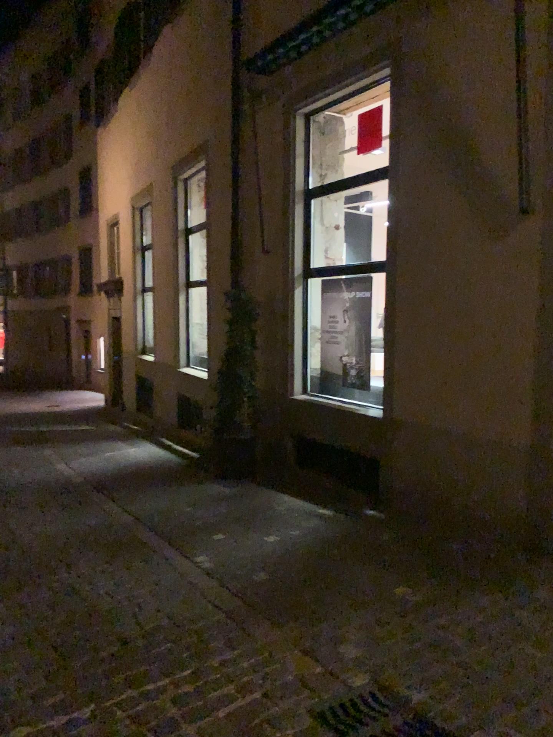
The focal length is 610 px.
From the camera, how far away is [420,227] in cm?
491

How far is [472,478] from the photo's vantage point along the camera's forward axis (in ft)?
15.0

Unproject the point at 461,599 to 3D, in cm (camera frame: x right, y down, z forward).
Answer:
(109, 140, 361)

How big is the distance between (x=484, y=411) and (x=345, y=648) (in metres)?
2.09

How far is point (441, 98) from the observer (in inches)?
186

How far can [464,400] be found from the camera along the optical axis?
4.64 m

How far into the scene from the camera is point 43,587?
154 inches

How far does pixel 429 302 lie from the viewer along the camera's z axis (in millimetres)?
4867

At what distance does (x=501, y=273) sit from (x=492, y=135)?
3.23ft

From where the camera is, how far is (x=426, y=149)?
4.85m

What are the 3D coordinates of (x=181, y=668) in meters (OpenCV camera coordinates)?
(-0.46, 1.50, 3.00)

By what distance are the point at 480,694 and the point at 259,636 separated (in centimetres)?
116

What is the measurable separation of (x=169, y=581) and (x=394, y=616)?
149 cm

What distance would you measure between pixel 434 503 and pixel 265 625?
78.6 inches

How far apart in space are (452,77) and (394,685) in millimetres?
4143

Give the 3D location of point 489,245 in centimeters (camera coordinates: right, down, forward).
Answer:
(153, -83, 438)

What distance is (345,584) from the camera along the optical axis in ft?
12.8

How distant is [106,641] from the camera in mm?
3236
